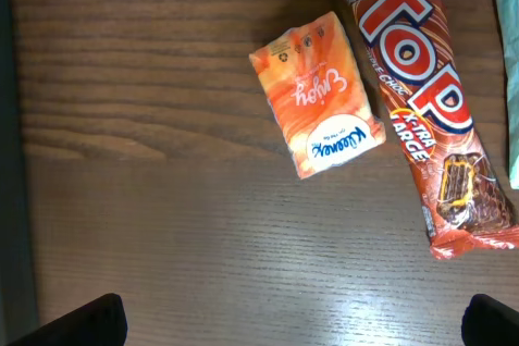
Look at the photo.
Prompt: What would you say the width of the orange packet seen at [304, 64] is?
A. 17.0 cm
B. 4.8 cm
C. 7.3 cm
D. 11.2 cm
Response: B. 4.8 cm

